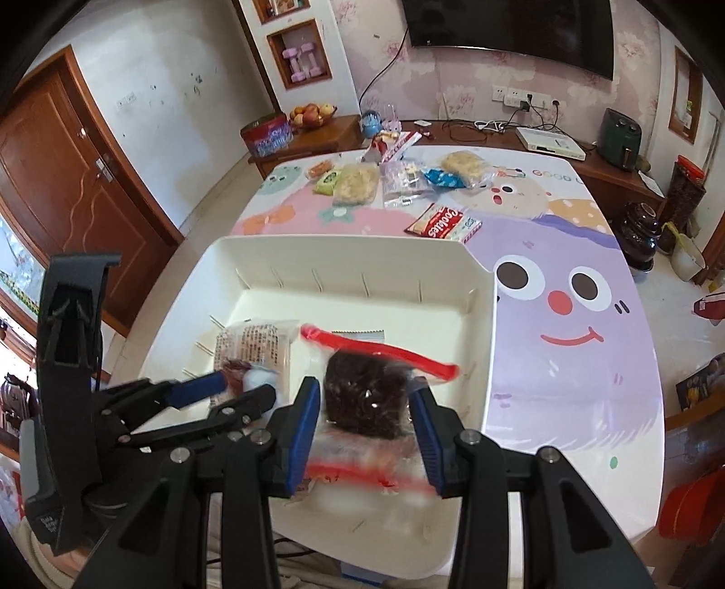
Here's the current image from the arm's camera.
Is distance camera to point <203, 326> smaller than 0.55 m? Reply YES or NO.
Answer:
YES
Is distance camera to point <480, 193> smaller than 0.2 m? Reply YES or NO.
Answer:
NO
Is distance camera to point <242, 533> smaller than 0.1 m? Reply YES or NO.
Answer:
YES
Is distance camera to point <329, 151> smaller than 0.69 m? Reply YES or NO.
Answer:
NO
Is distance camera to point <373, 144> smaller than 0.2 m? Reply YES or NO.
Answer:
NO
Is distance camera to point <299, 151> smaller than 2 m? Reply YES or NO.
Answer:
YES
